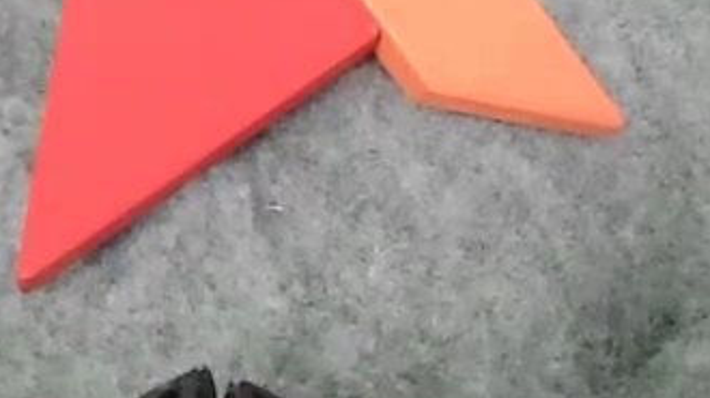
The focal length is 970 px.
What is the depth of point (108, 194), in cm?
14.1
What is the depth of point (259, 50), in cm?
15.0
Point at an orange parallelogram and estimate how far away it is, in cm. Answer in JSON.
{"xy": [472, 44], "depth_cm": 15.7}
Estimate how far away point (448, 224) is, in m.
0.160
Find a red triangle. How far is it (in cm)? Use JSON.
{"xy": [209, 18], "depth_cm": 14.9}
